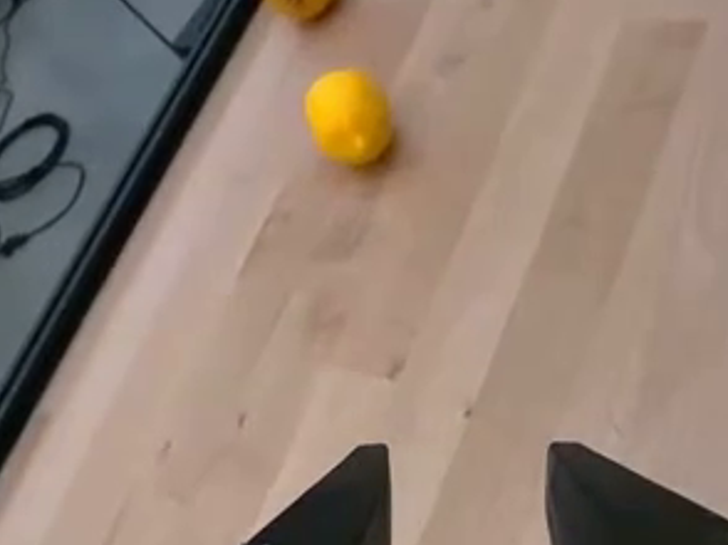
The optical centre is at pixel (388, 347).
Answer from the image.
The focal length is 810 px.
(1) Compute the position of the yellow lemon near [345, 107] relative to the camera in centimeters. Axis convention: x right, y down, z forward.
Solution: (-2.5, -14.3, 47.9)
